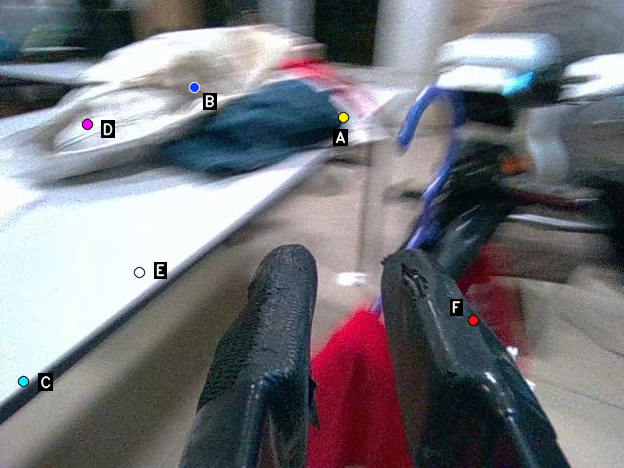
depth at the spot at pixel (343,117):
73.3cm.
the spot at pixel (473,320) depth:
6.8cm.
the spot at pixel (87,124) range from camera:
55.8cm.
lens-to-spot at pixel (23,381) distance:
27.2cm.
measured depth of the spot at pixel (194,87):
70.3cm.
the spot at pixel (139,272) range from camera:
37.6cm.
